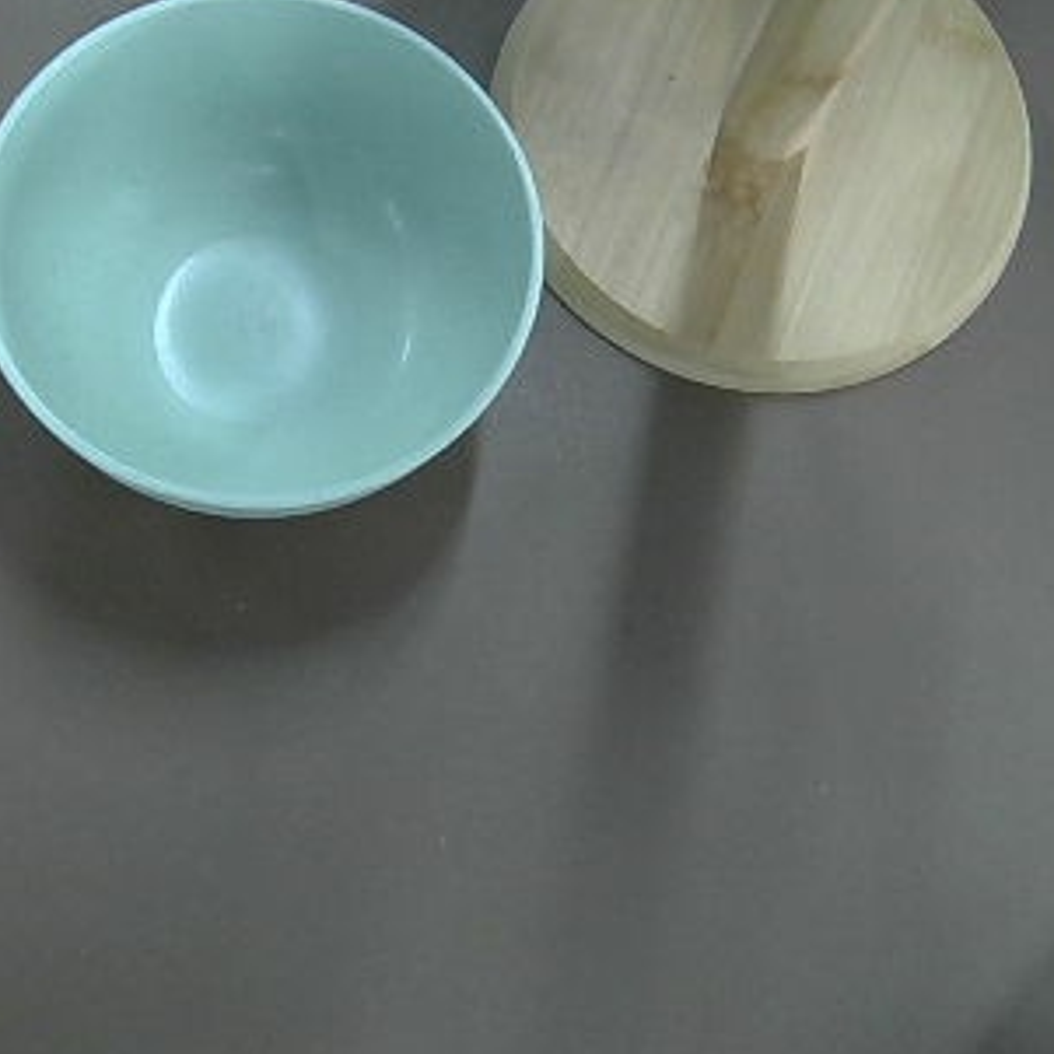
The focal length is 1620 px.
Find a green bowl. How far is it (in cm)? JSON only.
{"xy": [257, 215], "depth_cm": 42.8}
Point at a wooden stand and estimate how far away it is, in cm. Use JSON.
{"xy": [765, 106], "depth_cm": 41.7}
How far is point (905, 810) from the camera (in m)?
0.403
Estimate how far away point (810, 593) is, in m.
0.418
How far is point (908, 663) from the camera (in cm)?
41.4
